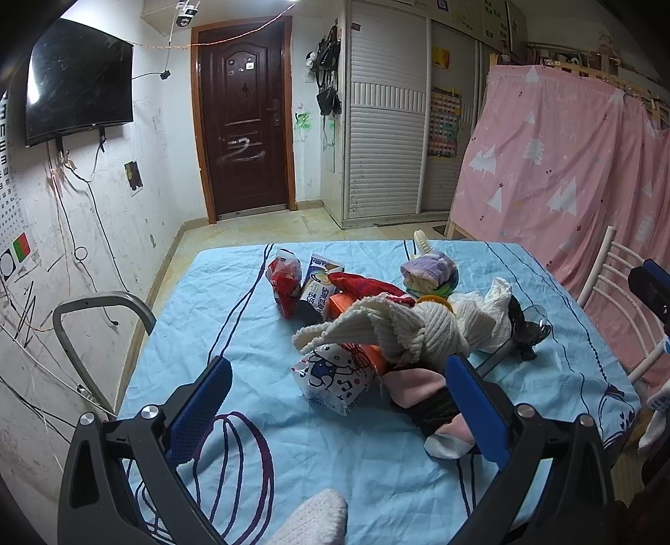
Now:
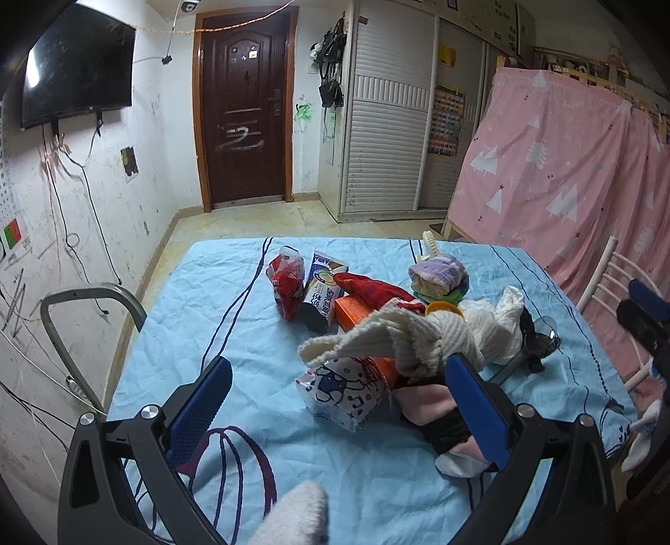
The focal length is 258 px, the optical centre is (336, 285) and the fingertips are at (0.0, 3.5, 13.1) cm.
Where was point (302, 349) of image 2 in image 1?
[296, 338]
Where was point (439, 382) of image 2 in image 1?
[421, 367]
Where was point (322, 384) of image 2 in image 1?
[314, 370]
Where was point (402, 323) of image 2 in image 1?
[382, 310]
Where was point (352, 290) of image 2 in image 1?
[345, 288]
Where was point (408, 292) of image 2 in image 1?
[400, 288]
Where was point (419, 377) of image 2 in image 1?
[404, 363]
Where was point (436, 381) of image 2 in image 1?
[419, 365]
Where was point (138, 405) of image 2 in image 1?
[146, 399]
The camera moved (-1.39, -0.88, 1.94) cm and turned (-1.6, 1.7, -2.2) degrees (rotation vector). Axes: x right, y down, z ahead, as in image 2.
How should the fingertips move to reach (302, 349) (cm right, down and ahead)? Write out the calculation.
Match in image 1: (296, 338)
Lens distortion: small
Corrected for the turn = (296, 338) rotated by (1.6, -1.7, 2.2) degrees = (286, 329)
Shift in y = 329 - 349 = -20 px
Pixels from centre = 329 - 285 = 44 px
Depth = (focal length · move down - pixels from centre · move ahead) / shift = (258 · (-0.88) - 44 · 1.94) / (-20) = (-227.04 - 85.36) / (-20) = -312.4 / (-20) = 15.6 cm
Right of the camera = (x - centre x) · depth / focal length = (302 - 336) · 15.6 / 258 = -2.1 cm
Down from the camera = (y - centre y) · depth / focal length = (349 - 285) · 15.6 / 258 = 3.9 cm
Offset = (right, down, depth) - fingertips = (-2.1, 3.9, 15.6) - (0.0, 3.5, 13.1) = (-2.1, 0.4, 2.5) cm
Would the fingertips close on that exact spot? no
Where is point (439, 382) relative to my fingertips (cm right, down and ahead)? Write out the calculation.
Match in image 1: (421, 367)
Lens distortion: too large to triangulate
Estimated depth ≈ 15.3 cm
Right of the camera ≈ 6.8 cm
Down from the camera ≈ 6.5 cm
Offset = (right, down, depth) - fingertips = (6.8, 6.5, 15.3) - (0.0, 3.5, 13.1) = (6.8, 3.0, 2.2) cm
Would the fingertips close on that exact spot? no
